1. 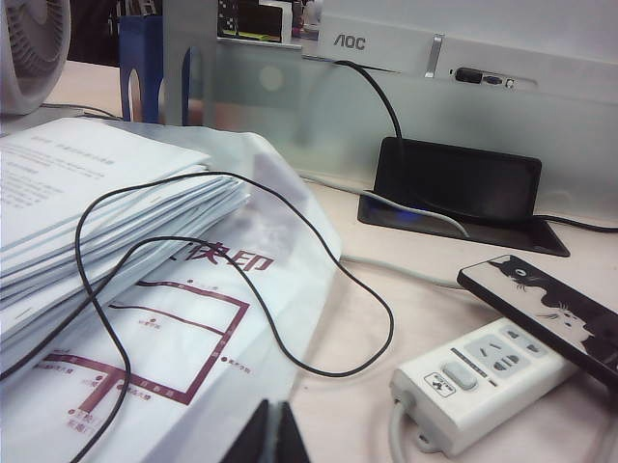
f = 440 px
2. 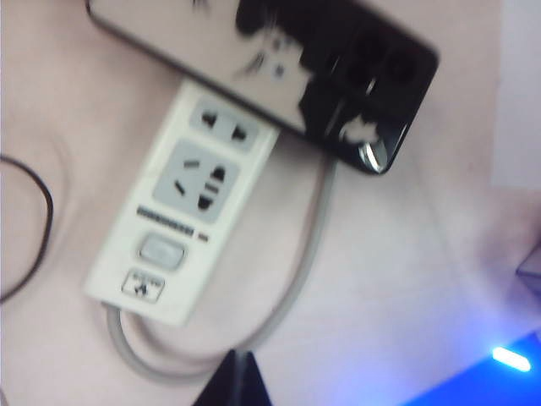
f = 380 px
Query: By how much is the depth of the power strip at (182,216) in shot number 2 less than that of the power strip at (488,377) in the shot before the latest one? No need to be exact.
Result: 0.10 m
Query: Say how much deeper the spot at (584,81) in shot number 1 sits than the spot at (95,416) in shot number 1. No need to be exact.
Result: Around 0.46 m
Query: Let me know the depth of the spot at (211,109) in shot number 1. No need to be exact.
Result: Around 0.65 m
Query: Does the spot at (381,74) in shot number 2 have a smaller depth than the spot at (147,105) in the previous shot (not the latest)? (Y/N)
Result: Y
